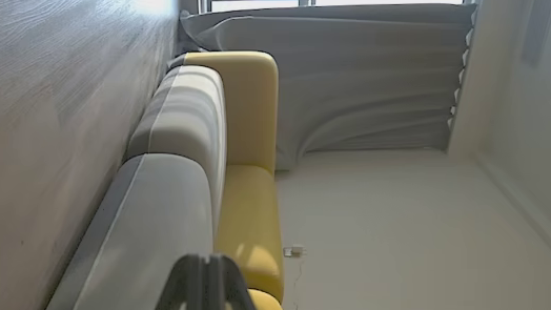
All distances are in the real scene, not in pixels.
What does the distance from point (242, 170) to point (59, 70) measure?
5.884 feet

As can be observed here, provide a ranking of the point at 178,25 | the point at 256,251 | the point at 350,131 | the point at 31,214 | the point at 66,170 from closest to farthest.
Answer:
the point at 31,214
the point at 66,170
the point at 256,251
the point at 178,25
the point at 350,131

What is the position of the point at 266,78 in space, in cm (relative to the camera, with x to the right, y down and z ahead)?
(-6.2, -44.2, 308.3)

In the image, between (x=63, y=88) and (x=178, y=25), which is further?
(x=178, y=25)

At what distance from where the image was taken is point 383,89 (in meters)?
4.014

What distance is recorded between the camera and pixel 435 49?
4015 mm

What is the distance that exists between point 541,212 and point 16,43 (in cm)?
334.8

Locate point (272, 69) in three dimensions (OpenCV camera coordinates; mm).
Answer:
(-25, -489, 3078)

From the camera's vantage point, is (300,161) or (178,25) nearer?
(178,25)

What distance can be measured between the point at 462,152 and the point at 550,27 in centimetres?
111.9

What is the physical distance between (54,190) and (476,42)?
3493mm

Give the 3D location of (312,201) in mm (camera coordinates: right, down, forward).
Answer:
(237, 308, 3449)

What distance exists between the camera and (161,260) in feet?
4.067

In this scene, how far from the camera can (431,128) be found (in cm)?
421.5

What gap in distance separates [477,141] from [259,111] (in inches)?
82.12

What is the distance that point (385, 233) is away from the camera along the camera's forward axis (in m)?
3.120

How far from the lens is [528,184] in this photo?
3712mm

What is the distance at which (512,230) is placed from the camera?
3311 millimetres

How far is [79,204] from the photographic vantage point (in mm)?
1445

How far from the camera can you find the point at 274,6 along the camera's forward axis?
3840 millimetres

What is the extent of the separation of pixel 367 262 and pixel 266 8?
1.919m

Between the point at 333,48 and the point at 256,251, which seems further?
the point at 333,48

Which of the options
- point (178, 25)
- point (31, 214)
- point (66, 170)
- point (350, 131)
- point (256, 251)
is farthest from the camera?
point (350, 131)
